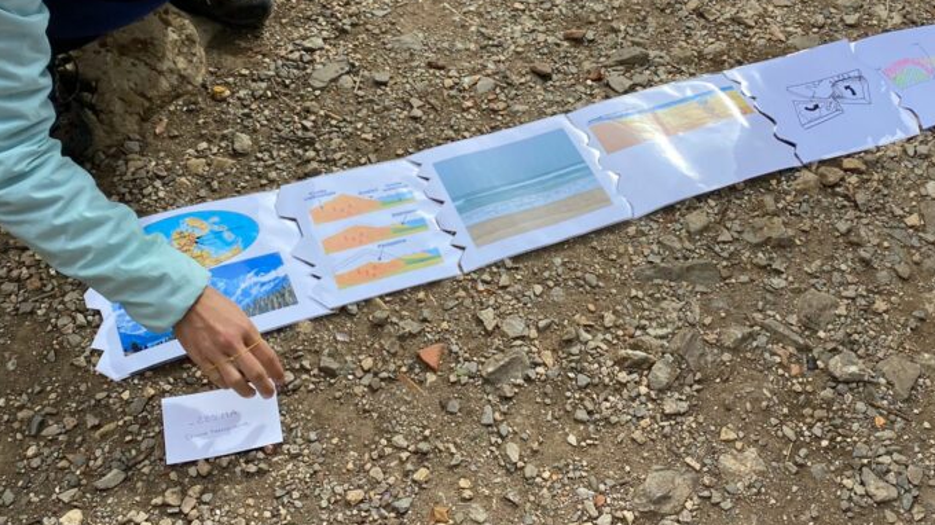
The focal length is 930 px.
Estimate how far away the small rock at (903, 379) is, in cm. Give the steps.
Edge pixels: (888, 356), (909, 395)
Actual span ≈ 10.0 cm
Apparent span = √((909 − 888)² + (395 − 356)²) = 44 px
Depth = focal length × actual span ÷ apparent span = 930 × 10.0 ÷ 44 = 211.4 cm
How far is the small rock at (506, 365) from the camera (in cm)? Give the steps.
Edge pixels: (483, 378), (528, 359)
Actual span ≈ 10.8 cm
Apparent span = √((528 − 483)² + (378 − 359)²) = 49 px
Depth = focal length × actual span ÷ apparent span = 930 × 10.8 ÷ 49 = 205.0 cm
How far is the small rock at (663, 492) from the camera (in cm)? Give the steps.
Edge pixels: (634, 492), (692, 492)
Actual span ≈ 11.8 cm
Apparent span = 692 − 634 = 58 px
Depth = focal length × actual span ÷ apparent span = 930 × 11.8 ÷ 58 = 189.2 cm
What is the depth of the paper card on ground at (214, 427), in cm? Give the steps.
Edge pixels: (163, 435), (281, 416)
Actual span ≈ 24.6 cm
Apparent span = √((281 − 163)² + (435 − 416)²) = 120 px
Depth = focal length × actual span ÷ apparent span = 930 × 24.6 ÷ 120 = 190.7 cm
